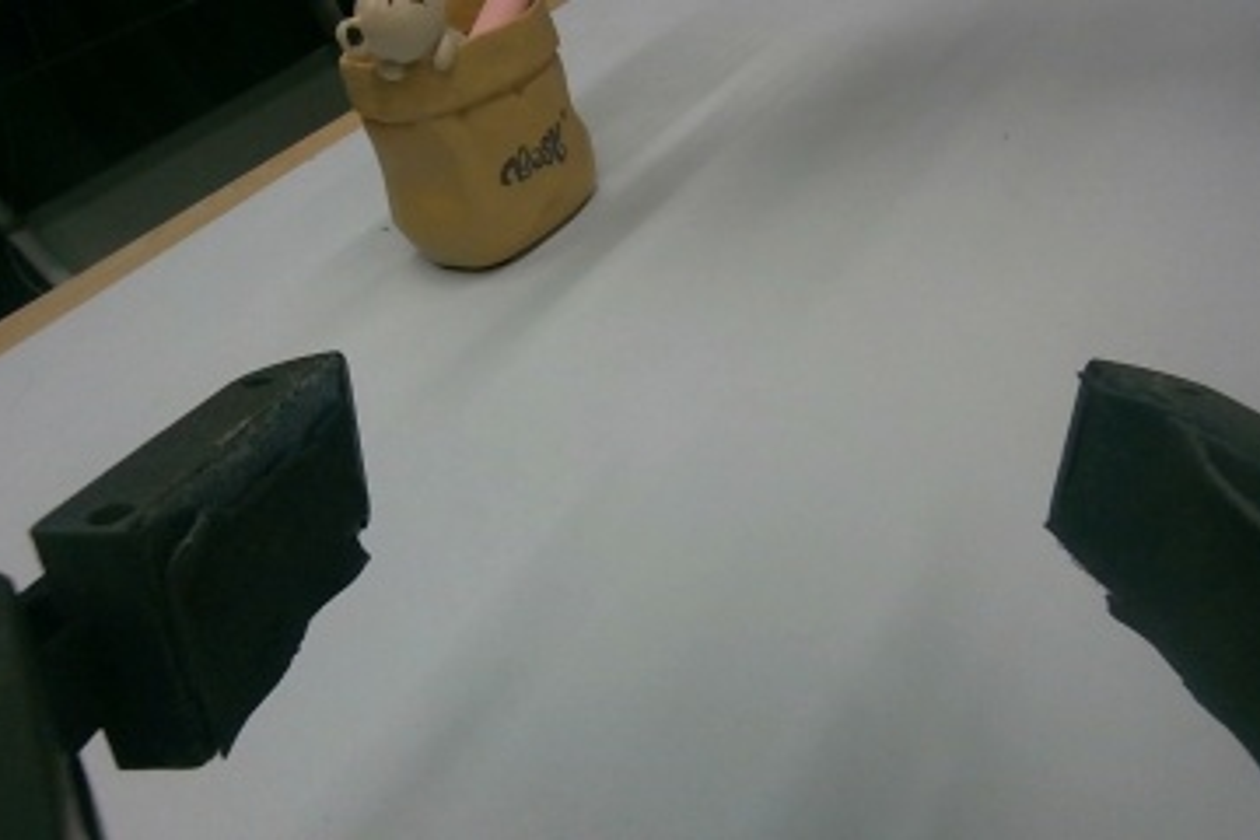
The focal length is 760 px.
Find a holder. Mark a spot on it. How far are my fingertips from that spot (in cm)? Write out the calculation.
Where the fingertips would meet: at (722, 433), depth ≈ 11.2 cm
Holder: at (474, 148), depth ≈ 26.2 cm
Ahead = object depth − fingertip depth = 26.2 − 11.2 = 15.0 cm
Right of the fingertips ≈ -7.2 cm
Down from the fingertips ≈ -9.6 cm
Total distance = √(ahead² + right² + down²) = √(15.0² + (-7.2)² + (-9.6)²) = 19.2 cm
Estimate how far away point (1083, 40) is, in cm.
32.3
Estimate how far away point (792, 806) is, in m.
0.135
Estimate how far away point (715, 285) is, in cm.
25.4
